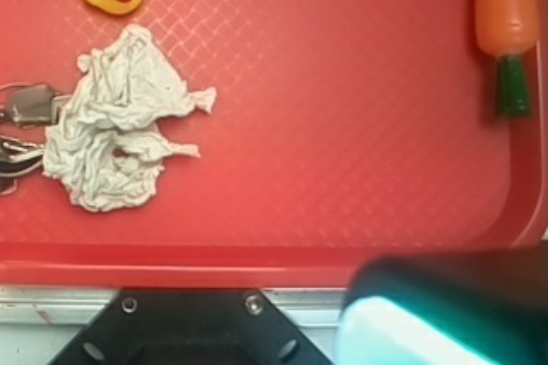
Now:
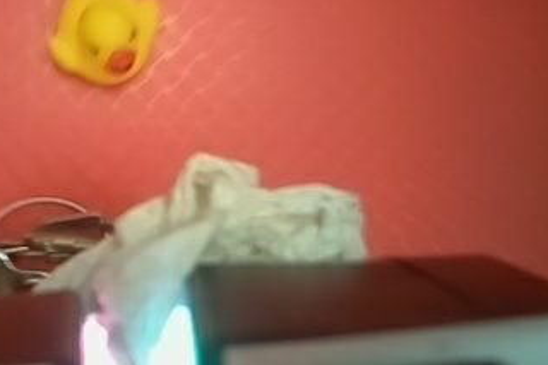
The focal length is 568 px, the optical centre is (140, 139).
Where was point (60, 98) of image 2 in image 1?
[87, 25]
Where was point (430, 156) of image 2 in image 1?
[344, 66]
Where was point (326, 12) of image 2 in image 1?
out of view
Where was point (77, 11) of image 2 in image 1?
out of view
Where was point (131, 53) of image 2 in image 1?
out of view
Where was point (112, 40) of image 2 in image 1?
out of view
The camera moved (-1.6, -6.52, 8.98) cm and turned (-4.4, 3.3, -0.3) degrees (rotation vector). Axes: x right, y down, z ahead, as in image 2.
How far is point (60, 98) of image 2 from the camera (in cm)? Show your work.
Same point in image 1: (87, 25)
Lens distortion: small
With the camera's turn undone = (87, 25) rotated by (4.4, -3.3, 0.3) degrees = (53, -23)
Parallax in y = -23 − 98 = -121 px
Pixels from centre = -23 − 139 = -162 px
Depth = (focal length × move down − pixels from centre × move ahead) ÷ parallax = (568 × (-6.52) − (-162) × 8.98) ÷ (-121) = (-3703.36 − (-1454.76)) ÷ (-121) = -2248.6 ÷ (-121) = 18.6 cm
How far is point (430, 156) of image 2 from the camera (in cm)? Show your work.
Same point in image 1: (344, 66)
Lens distortion: too large to triangulate
Depth ≈ 20.0 cm
